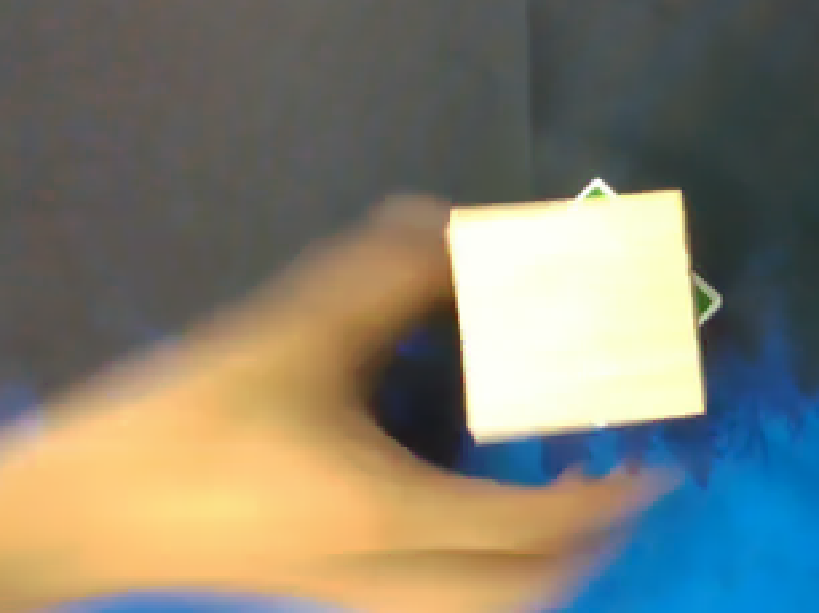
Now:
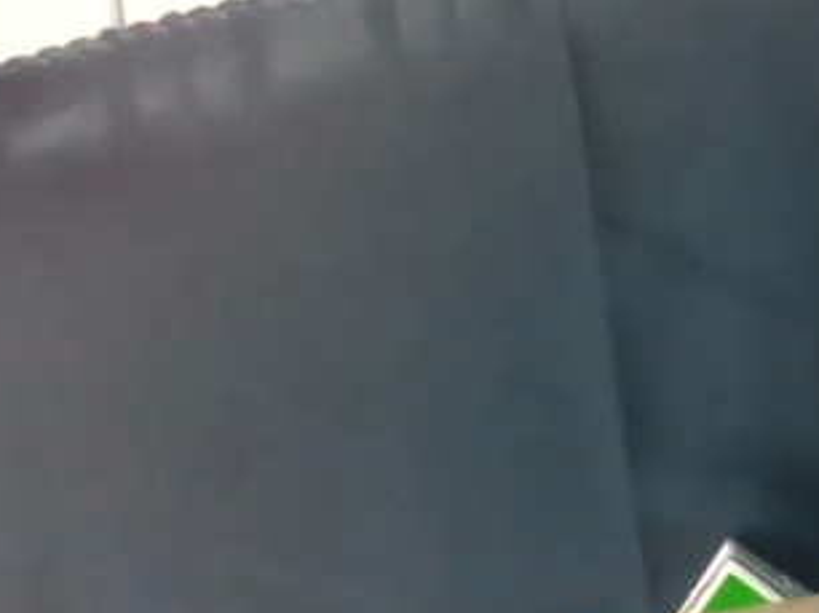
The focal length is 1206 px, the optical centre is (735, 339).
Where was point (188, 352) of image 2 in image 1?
out of view
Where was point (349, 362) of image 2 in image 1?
[309, 9]
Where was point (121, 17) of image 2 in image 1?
out of view
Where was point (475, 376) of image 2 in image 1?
[412, 35]
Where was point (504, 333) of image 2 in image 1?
[441, 3]
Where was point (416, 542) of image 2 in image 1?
[348, 164]
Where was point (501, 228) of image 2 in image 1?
out of view
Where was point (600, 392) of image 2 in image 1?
[515, 63]
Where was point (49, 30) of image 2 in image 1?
out of view
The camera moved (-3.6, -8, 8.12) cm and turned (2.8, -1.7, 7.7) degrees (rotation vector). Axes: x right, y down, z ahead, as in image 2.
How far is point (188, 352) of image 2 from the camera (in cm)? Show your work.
Same point in image 1: out of view, so can't triangulate
Estimated depth ≈ 34.9 cm
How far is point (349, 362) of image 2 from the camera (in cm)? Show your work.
Same point in image 1: (309, 9)
Lens distortion: small
With the camera's turn undone = (309, 9) rotated by (-2.8, 1.7, -7.7) degrees = (318, 131)
Disparity in y = 131 − 362 = -231 px
Pixels from centre = 131 − 339 = -208 px
Depth = (focal length × move down − pixels from centre × move ahead) ÷ disparity = (1206 × (-8) − (-208) × 8.12) ÷ (-231) = (-9648 − (-1688.96)) ÷ (-231) = -7959.04 ÷ (-231) = 34.5 cm
